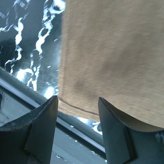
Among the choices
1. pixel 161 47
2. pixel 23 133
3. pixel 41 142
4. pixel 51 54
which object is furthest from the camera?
pixel 51 54

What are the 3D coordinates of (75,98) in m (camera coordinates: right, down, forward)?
(-0.009, 0.023, 0.184)

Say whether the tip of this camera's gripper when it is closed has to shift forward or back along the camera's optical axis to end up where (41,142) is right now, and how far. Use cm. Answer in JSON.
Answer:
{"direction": "back", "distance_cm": 6.0}

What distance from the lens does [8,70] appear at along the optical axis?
211 mm

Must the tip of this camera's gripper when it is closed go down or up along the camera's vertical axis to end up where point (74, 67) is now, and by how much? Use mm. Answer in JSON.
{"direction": "up", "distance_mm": 39}

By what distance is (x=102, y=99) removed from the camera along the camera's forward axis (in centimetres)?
13.5

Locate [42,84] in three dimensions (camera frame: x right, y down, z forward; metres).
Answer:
(-0.059, 0.004, 0.201)

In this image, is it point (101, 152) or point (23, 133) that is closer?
point (23, 133)

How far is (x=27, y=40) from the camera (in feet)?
0.58

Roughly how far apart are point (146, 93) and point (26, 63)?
0.17 meters

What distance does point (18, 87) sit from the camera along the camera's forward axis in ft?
0.74

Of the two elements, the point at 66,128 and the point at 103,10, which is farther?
the point at 66,128

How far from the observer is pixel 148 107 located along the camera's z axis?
0.16 metres

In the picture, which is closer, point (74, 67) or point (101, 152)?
point (74, 67)

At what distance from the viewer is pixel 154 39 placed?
5.12 inches

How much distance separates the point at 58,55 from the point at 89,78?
51 millimetres

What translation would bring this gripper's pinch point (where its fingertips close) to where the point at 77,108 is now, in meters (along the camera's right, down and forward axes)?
(0.000, 0.017, 0.040)

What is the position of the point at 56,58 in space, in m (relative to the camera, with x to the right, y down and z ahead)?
(-0.034, -0.031, 0.176)

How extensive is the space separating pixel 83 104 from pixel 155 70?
0.315 feet

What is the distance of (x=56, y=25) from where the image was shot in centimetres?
15.8

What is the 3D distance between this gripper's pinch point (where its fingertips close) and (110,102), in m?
0.05

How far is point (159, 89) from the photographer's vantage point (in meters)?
0.15

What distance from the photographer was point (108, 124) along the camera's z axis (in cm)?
10.1

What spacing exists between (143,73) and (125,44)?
0.122 ft

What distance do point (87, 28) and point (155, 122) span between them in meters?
0.14

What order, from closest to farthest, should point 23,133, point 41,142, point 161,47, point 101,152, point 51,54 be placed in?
point 23,133
point 41,142
point 161,47
point 51,54
point 101,152

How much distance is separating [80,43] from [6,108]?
19.8 cm
